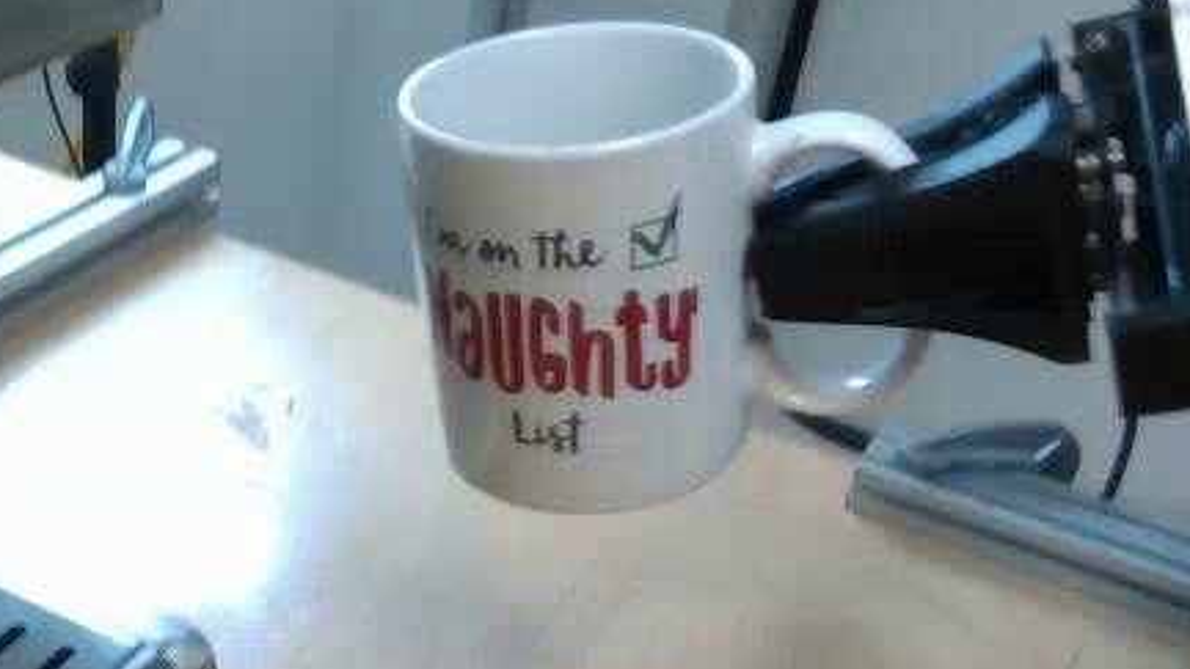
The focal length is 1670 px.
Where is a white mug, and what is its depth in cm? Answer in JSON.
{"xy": [588, 163], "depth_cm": 35.1}
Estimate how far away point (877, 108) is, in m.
1.379
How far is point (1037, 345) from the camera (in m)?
0.357
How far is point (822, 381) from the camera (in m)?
0.402
